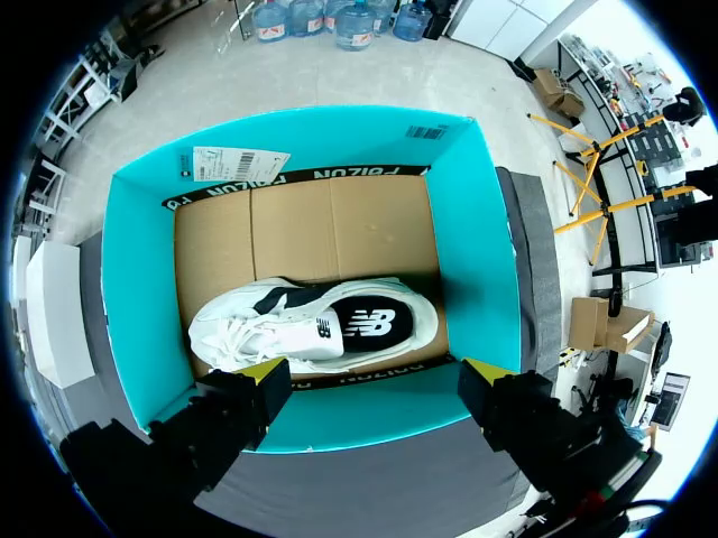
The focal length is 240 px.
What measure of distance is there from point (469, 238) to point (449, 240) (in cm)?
4.9

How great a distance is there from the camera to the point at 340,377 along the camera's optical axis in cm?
28.9

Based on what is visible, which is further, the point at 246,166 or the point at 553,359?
the point at 553,359

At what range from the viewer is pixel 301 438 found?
0.515 ft

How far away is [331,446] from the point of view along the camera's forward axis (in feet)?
0.489

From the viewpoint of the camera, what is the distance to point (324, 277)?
303 millimetres

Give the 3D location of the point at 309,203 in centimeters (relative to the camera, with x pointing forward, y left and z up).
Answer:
(30.1, 9.1, 9.8)

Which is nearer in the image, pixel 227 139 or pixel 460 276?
pixel 227 139

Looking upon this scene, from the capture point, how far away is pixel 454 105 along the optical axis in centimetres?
125.4

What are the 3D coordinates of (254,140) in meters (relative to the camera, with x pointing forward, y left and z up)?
(0.177, 0.117, 0.130)

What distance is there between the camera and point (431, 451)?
32.3cm

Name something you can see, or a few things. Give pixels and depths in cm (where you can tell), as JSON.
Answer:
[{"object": "white tag", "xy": [241, 165], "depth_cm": 21.3}, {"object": "teal shoebox", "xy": [141, 293]}]

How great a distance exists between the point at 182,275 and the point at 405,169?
1.180 feet

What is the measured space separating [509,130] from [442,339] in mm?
1819

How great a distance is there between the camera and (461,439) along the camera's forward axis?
1.096 ft

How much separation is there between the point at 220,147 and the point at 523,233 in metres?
0.474

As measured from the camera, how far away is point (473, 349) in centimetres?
25.8

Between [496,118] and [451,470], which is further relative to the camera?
[496,118]
